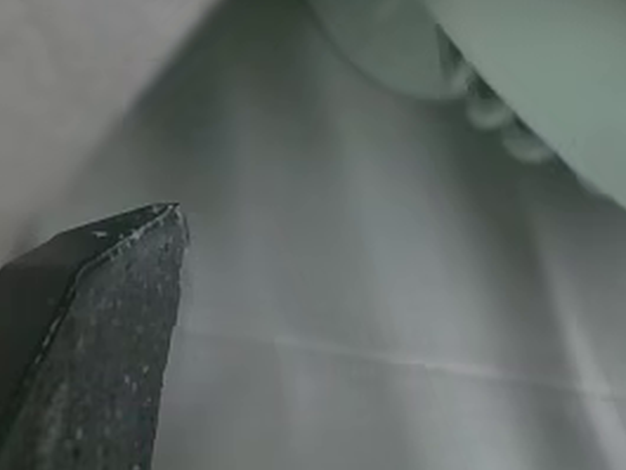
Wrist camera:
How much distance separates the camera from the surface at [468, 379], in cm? 15.5 cm
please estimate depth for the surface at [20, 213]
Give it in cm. 10.1 cm
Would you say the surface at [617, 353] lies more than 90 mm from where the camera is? Yes
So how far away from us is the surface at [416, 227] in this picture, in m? 0.162 m
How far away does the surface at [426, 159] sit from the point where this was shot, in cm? 17.0 cm
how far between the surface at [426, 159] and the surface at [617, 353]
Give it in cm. 5.8 cm
